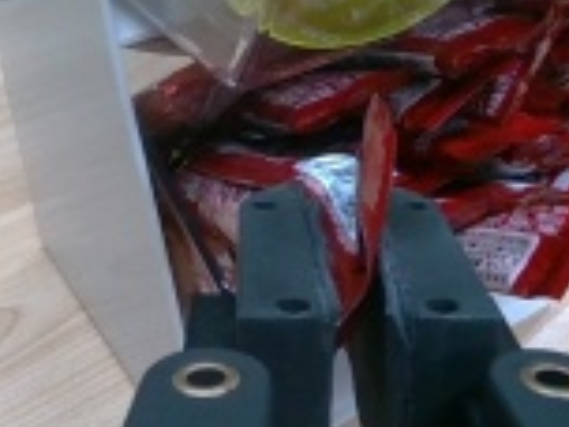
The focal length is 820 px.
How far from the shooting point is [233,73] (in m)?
0.143

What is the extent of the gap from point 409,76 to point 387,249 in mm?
80

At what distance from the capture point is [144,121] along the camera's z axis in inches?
6.87

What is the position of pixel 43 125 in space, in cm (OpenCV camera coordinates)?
(-7.1, -2.6, 23.5)

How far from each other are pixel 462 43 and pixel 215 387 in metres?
0.107

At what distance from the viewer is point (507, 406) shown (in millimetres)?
70

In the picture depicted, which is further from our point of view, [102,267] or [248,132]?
[102,267]

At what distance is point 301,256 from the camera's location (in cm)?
9.2

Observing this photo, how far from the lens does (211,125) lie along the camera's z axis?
0.571ft

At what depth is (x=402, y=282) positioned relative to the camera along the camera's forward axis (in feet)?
0.288

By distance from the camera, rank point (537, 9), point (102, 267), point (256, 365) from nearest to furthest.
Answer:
point (256, 365) → point (537, 9) → point (102, 267)

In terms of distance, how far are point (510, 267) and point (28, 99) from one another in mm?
149

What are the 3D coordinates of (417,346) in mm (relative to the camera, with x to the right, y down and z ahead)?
(13, 13, 80)

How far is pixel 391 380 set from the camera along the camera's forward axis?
8.5 cm

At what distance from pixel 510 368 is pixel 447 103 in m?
0.095

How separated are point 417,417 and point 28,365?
20.4 cm

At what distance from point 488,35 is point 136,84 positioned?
73 mm

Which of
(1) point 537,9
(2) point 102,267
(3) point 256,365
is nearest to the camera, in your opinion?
(3) point 256,365

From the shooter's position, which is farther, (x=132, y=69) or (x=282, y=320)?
(x=132, y=69)

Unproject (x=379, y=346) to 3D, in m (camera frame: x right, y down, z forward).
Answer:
(0.011, 0.015, 0.092)

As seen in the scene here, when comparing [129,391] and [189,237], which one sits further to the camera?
[129,391]

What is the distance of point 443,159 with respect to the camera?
18.4 cm

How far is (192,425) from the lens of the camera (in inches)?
2.55
